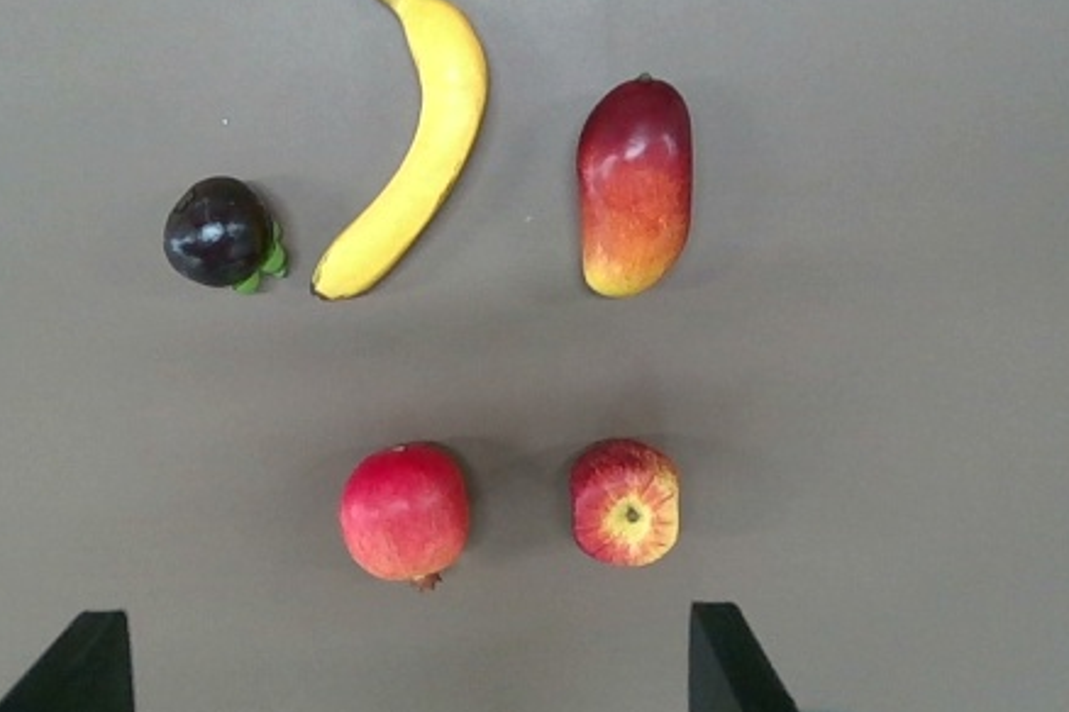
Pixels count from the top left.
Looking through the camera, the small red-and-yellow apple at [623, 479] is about 535 millimetres away.
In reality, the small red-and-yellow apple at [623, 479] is 60 millimetres wide.
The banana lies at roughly 538 millimetres from the camera.
